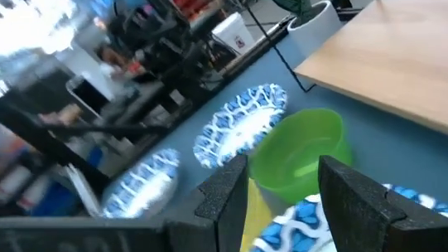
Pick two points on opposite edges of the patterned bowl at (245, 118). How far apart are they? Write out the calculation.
True size ≈ 18.0 cm
Edge pixels: (200, 161), (281, 88)
Size in the image = √((281 − 200)² + (161 − 88)²) = 109 px
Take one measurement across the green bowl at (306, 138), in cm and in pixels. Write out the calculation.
True size ≈ 11.9 cm
Edge pixels: (262, 188), (341, 121)
Size in the image = √((341 − 262)² + (188 − 121)²) = 104 px
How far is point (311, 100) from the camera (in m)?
0.439
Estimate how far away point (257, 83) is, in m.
0.626
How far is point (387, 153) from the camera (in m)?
0.279
